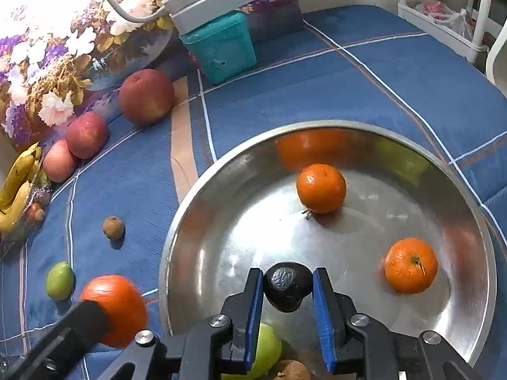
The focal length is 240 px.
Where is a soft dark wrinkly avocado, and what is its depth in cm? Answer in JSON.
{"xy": [287, 286], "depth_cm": 11.7}
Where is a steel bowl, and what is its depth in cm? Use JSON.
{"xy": [479, 258], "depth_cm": 12.3}
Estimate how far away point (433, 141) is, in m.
0.191
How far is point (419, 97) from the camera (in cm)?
21.6
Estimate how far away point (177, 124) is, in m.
0.256
